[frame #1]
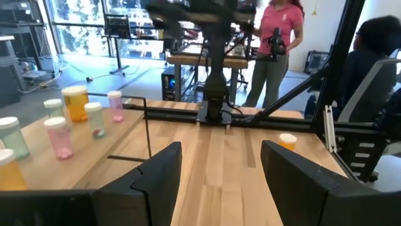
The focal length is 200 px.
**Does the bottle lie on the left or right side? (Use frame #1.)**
Left

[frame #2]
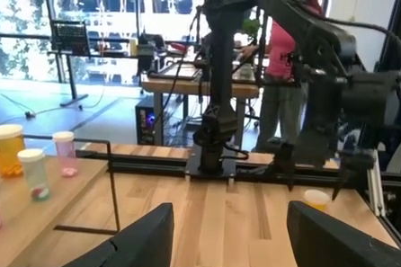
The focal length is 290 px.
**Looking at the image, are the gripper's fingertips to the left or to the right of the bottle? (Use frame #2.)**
Right

